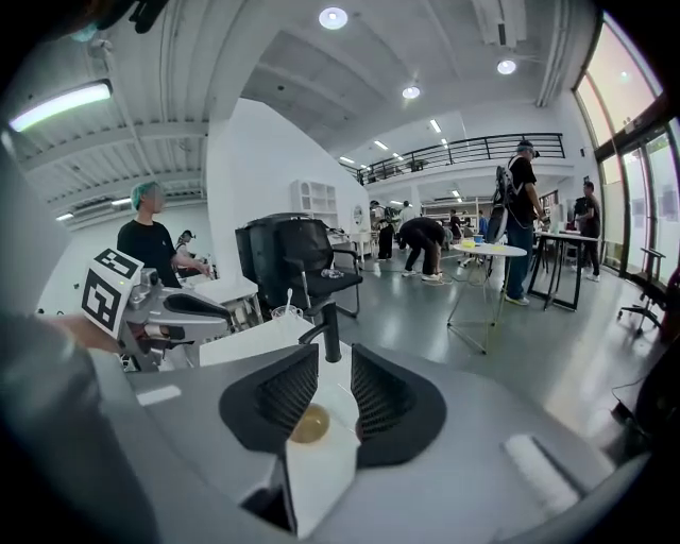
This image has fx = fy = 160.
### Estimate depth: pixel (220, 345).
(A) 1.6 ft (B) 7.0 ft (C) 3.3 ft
(A)

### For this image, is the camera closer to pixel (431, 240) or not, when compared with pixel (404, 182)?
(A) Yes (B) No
(A)

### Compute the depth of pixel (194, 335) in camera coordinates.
0.5 ft

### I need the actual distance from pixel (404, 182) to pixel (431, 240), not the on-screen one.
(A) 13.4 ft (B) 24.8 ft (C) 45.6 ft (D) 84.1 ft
(A)

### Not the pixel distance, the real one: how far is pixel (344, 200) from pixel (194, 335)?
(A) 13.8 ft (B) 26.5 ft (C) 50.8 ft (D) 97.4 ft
(A)

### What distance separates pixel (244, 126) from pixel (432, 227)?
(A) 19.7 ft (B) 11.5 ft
(B)

